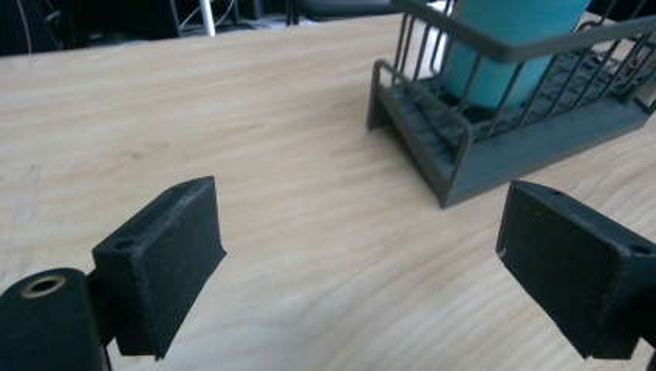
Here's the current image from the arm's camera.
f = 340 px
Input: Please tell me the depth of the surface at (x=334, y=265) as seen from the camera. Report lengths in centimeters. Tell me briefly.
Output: 18.1cm.
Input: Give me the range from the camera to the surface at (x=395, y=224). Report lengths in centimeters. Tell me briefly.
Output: 20.3cm.
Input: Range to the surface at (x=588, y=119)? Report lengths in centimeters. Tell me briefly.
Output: Roughly 26.4cm.
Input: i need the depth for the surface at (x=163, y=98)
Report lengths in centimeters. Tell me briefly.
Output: 29.0cm from the camera.
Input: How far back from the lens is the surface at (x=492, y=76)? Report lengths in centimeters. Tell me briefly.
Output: Looks like 19.7cm.
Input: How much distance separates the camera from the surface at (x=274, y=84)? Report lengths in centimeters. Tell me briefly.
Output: Close to 31.6cm.
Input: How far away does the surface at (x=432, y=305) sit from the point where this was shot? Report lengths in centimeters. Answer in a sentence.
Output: Its depth is about 16.8cm.
